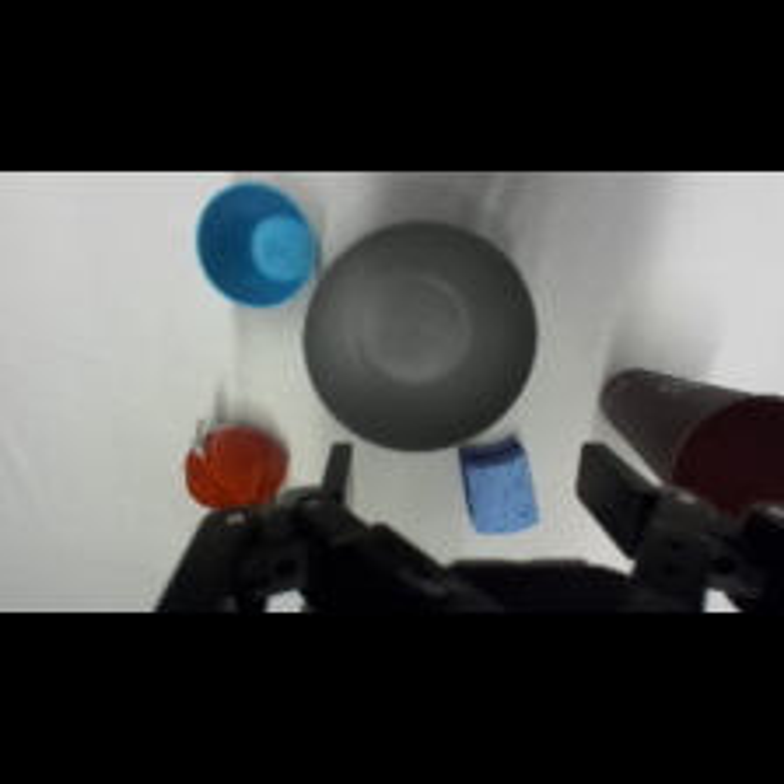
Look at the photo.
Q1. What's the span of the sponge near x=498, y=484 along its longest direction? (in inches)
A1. 3.2

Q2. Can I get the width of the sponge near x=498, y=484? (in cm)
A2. 5.6

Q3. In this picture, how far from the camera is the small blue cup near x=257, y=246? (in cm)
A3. 36.2

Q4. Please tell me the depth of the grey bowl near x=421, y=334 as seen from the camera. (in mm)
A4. 379

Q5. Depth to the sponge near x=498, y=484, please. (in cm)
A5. 37.8

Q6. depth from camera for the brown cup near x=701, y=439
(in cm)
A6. 33.6

